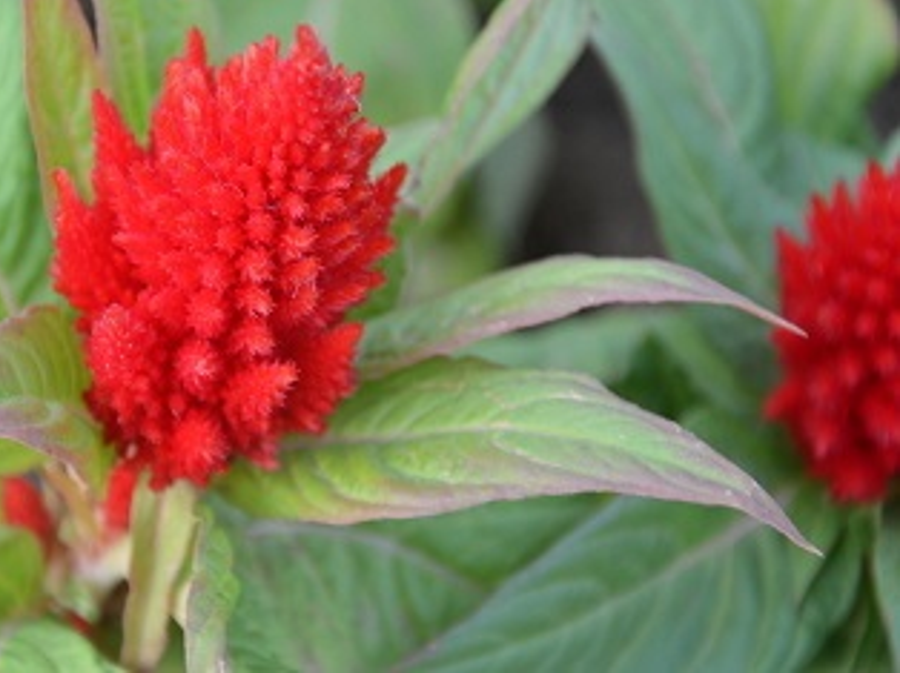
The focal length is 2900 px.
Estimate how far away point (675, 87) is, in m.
0.51
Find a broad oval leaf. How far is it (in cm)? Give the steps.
Location: (488, 451)
Edges: (225, 479), (758, 485)
Apparent size = sqrt((758 - 225)**2 + (485 - 479)**2) = 533 px
Real size ~ 7.3 cm
Distance = focal length * real size / apparent size = 2900 * 7.3 / 533 = 39.7 cm
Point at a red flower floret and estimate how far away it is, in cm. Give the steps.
Location: (227, 259)
Edges: (164, 482), (302, 30)
Apparent size = sqrt((302 - 164)**2 + (482 - 30)**2) = 473 px
Real size ~ 6.4 cm
Distance = focal length * real size / apparent size = 2900 * 6.4 / 473 = 39.2 cm
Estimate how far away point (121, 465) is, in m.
0.42
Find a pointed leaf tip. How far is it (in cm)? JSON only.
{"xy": [4, 399], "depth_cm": 38.2}
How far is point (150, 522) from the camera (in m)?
0.43
